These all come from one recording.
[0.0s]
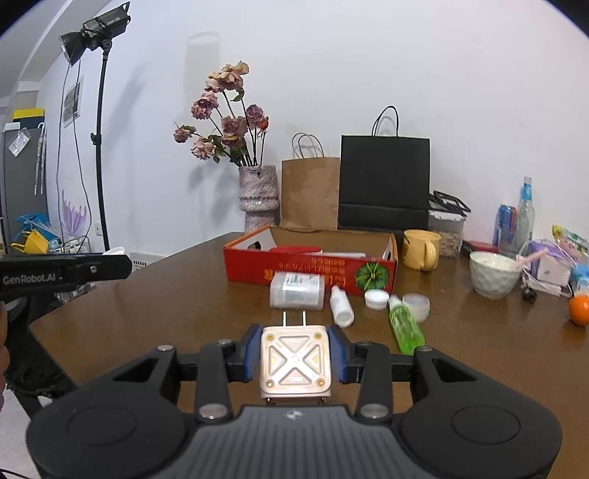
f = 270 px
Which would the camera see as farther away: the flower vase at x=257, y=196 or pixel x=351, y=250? Comparing how far the flower vase at x=257, y=196 and pixel x=351, y=250 are from the camera, the farther is the flower vase at x=257, y=196.
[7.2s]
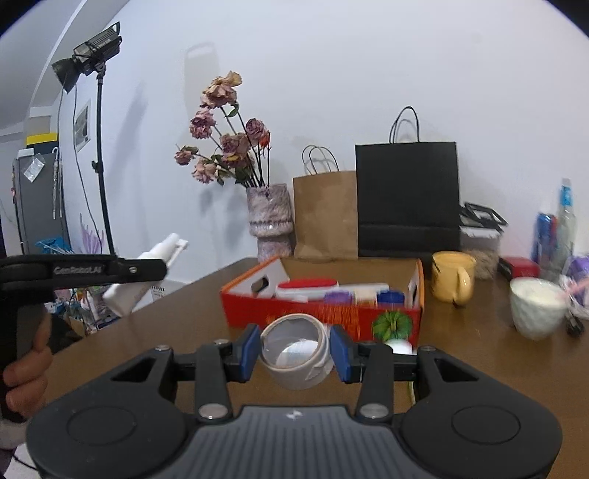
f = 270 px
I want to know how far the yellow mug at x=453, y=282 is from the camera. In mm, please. The range from the camera to the yellow mug at x=453, y=282 is 465 millimetres.
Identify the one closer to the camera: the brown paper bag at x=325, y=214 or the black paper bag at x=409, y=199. When the brown paper bag at x=325, y=214 and the black paper bag at x=409, y=199 are compared by distance to the camera, the closer is the black paper bag.
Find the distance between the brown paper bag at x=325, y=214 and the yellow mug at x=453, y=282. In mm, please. From the brown paper bag at x=325, y=214 to the yellow mug at x=453, y=282 it is 395 millimetres.
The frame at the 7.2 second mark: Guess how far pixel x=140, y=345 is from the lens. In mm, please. From where the picture was taken, pixel x=140, y=345 is about 432 millimetres away.
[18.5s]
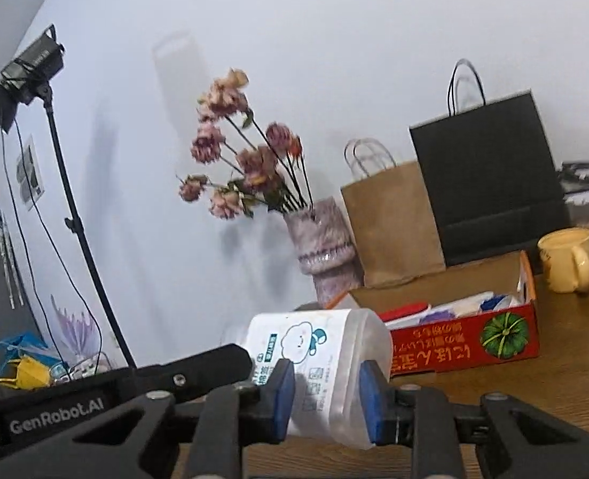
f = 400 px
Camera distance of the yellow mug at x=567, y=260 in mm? The photo places the yellow mug at x=567, y=260 at a depth of 490 millimetres.
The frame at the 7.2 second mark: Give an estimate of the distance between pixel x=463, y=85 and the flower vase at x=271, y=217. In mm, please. distance from pixel x=463, y=85 to the flower vase at x=271, y=217 is roughly 672 millimetres
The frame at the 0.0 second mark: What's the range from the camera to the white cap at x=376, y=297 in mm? From the lens, the white cap at x=376, y=297 is about 434 millimetres away.
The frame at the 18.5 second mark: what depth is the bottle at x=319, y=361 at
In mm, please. Relative to the camera, the bottle at x=319, y=361 sits at a depth of 146 millimetres.
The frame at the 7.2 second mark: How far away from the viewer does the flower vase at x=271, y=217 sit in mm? From where the picture was taken, the flower vase at x=271, y=217 is about 778 millimetres away.
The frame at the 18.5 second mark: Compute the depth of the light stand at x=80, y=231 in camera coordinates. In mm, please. Seen from the camera, the light stand at x=80, y=231 lies at a depth of 1023 millimetres.
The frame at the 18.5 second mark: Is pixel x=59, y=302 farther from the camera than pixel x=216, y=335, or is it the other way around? Of pixel x=59, y=302 and pixel x=216, y=335, the one with the larger depth is pixel x=59, y=302.
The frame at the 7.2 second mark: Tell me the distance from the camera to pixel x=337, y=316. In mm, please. Measured from the camera, pixel x=337, y=316 is 384 millimetres away.
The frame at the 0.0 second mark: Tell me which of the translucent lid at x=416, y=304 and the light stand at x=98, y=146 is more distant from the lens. Of the two, the translucent lid at x=416, y=304 and the light stand at x=98, y=146, the farther is the light stand.
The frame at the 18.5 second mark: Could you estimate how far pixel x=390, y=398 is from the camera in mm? The distance between the lens and pixel x=390, y=398 is 98 millimetres.
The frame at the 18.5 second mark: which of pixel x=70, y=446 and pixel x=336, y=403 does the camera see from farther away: Of the pair pixel x=70, y=446 and pixel x=336, y=403, the one farther out is pixel x=336, y=403.
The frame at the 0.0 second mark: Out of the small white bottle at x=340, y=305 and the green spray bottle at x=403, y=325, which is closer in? In the comparison between the small white bottle at x=340, y=305 and the green spray bottle at x=403, y=325, the closer to the camera is the green spray bottle.
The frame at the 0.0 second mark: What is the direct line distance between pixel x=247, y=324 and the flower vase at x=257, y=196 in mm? Straight-line distance, pixel x=247, y=324 to the flower vase at x=257, y=196: 546 millimetres.
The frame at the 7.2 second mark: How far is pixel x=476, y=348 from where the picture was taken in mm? As far as I can tell, pixel x=476, y=348 is 326 millimetres from the camera.
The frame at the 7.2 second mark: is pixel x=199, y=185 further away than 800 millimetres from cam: yes
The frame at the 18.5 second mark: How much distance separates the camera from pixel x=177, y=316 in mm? The depth of pixel x=177, y=316 is 1424 millimetres.
